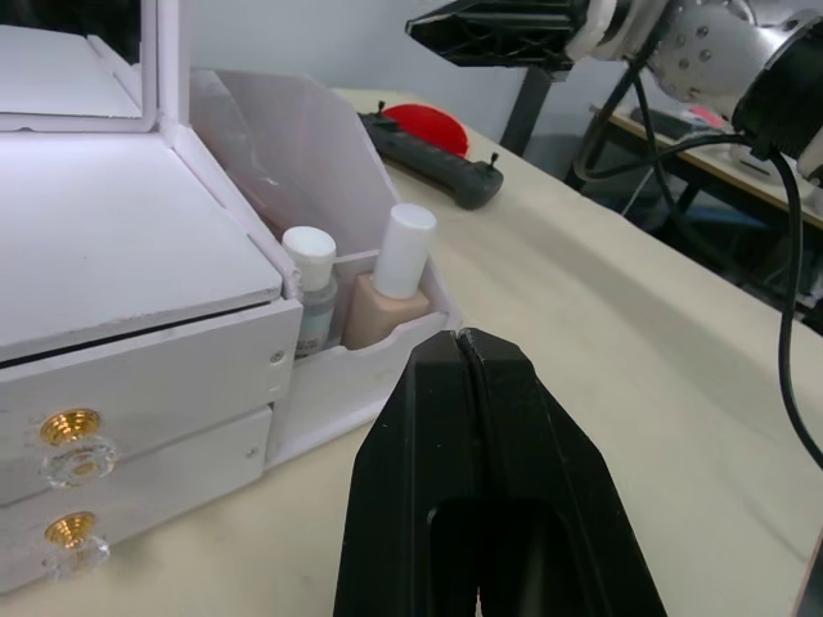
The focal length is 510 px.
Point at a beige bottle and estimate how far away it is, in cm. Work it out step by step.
Position in the image: (387, 298)
Opposite edges: (382, 338), (411, 204)
Span in pixels = √((411 − 382)² + (338 − 204)²) = 137 px
True span ≈ 7.2 cm
Depth = focal length × true span / span in pixels = 510 × 7.2 / 137 = 26.8 cm
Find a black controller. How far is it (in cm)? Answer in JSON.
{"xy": [472, 183], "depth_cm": 54.2}
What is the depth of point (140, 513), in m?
0.199
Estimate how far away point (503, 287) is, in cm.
45.5
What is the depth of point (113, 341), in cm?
14.8
